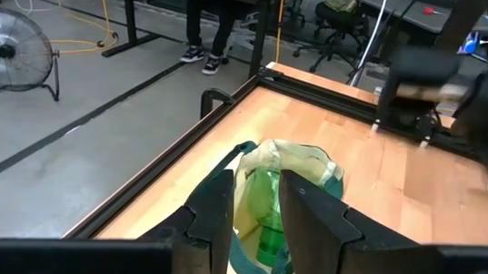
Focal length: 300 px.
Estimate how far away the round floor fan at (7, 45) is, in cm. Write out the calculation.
Actual size: about 54.1 cm
Opposite edges: (7, 90), (8, 9)
Apparent size = sqrt((8 - 7)^2 + (90 - 9)^2) = 81 px
Depth = focal length * actual size / apparent size = 300 * 54.1 / 81 = 200.4 cm
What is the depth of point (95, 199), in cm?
149.2
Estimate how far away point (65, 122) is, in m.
1.989
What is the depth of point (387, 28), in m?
1.167
